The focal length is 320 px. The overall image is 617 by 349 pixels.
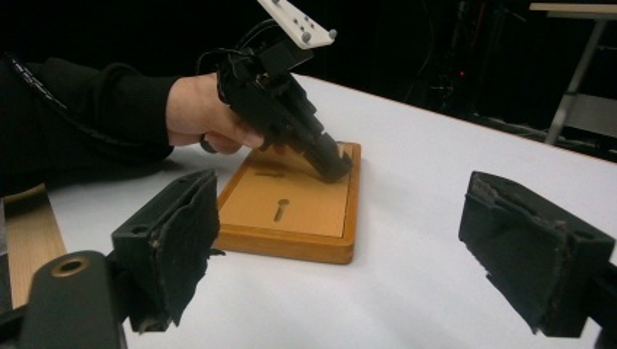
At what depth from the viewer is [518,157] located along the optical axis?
1.257 feet

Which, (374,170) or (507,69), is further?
(507,69)

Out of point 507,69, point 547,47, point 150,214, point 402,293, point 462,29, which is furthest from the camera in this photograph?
point 462,29

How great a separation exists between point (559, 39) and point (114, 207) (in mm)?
1896

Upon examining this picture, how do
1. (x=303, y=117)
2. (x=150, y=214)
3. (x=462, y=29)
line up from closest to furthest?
(x=150, y=214)
(x=303, y=117)
(x=462, y=29)

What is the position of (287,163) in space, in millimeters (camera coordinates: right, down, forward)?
(-21, -11, 330)

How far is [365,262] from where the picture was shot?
0.790 ft

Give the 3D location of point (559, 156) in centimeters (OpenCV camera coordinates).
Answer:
(31.1, -2.2, 38.8)

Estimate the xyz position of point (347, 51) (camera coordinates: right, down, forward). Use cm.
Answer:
(20.8, -65.4, 168.4)

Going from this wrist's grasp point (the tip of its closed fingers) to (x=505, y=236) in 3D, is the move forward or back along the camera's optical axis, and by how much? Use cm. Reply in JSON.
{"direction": "back", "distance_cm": 3.4}

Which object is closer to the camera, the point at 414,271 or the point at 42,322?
the point at 42,322

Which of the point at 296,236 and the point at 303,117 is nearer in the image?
the point at 296,236

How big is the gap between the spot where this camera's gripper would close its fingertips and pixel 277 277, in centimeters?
13.8

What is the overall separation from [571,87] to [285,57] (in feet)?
5.537

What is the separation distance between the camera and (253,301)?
0.211 m

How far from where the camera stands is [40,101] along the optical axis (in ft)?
0.881

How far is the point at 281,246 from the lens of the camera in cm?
23.8

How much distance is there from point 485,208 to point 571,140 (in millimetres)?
2104

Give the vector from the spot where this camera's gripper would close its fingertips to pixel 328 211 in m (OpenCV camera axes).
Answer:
(0.008, 0.024, 0.147)

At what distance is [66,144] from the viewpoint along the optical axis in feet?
0.949

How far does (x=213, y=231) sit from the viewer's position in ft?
0.310

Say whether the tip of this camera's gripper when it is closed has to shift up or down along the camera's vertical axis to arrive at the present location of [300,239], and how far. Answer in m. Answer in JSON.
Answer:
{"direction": "down", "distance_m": 0.041}

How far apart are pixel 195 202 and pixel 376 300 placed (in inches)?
6.60

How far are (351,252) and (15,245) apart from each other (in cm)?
27.8

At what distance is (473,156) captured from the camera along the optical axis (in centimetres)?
38.8

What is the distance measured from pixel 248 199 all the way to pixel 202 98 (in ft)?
0.321

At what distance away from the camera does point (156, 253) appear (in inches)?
2.56
